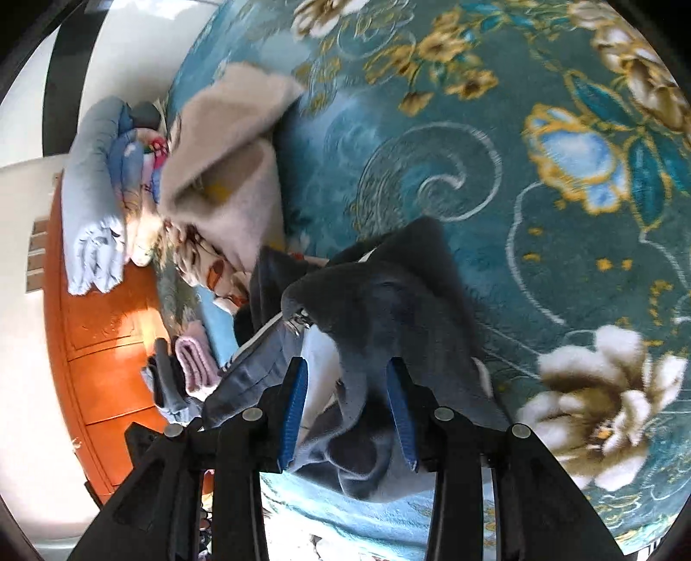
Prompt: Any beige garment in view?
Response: yes

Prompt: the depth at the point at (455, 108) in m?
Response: 0.157 meters

